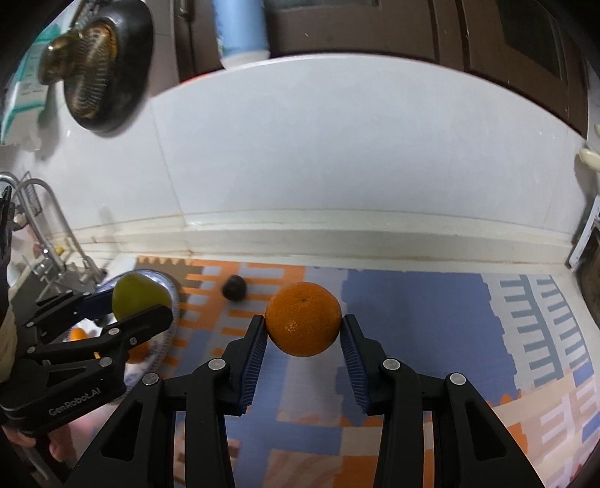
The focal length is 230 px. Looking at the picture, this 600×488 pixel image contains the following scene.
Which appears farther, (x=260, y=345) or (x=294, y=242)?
(x=294, y=242)

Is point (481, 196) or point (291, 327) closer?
point (291, 327)

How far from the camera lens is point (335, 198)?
0.873 ft

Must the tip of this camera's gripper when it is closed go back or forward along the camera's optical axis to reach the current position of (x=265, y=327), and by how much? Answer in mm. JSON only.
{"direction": "back", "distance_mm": 19}

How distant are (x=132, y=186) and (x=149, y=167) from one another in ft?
0.198

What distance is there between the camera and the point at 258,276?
27.9 cm

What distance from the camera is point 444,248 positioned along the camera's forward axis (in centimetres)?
26.7

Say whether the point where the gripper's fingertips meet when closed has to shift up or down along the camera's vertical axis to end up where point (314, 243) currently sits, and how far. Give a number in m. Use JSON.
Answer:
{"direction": "up", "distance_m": 0.056}

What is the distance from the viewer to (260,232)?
29.6cm

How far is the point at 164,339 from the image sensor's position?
202 millimetres

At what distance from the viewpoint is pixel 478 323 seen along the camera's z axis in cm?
19.4

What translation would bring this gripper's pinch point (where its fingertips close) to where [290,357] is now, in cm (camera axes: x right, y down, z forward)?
(-1.4, 5.4, 7.0)

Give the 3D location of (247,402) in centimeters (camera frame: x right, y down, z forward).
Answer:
(-1.9, 5.0, 6.8)

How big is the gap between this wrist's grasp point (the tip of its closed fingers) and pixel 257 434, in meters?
0.111

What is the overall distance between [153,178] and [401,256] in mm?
368

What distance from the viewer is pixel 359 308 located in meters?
0.234

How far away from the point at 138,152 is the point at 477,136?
1.451ft

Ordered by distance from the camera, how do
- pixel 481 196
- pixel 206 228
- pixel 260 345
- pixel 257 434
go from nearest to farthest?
pixel 260 345
pixel 257 434
pixel 481 196
pixel 206 228

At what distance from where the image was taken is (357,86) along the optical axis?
7.00 inches

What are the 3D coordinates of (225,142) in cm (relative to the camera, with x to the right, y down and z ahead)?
(-9.1, -13.5, 23.5)

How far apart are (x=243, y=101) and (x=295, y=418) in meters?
0.305

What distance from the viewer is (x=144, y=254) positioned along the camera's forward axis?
1.148 ft

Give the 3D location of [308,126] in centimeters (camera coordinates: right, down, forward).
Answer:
(0.5, -13.8, 21.5)

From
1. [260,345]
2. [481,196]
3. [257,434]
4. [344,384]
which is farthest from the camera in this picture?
[481,196]

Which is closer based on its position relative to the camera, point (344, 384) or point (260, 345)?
point (260, 345)

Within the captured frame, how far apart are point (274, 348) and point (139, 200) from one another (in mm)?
317

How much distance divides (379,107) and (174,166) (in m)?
0.263
